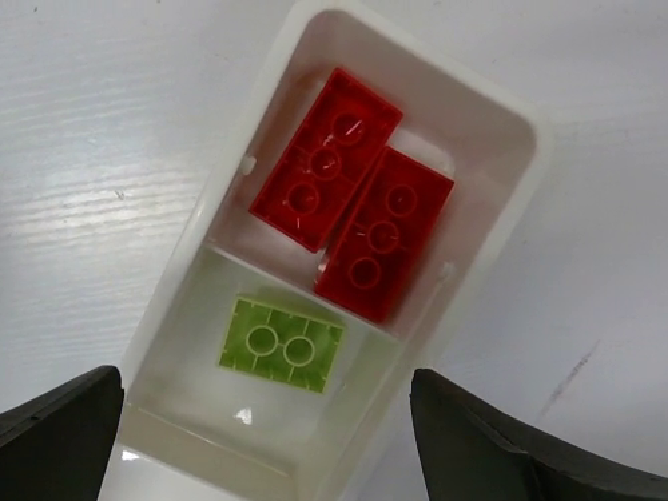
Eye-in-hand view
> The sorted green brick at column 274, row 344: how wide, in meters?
0.031
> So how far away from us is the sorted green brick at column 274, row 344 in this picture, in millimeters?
219
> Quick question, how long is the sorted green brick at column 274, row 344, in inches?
1.8
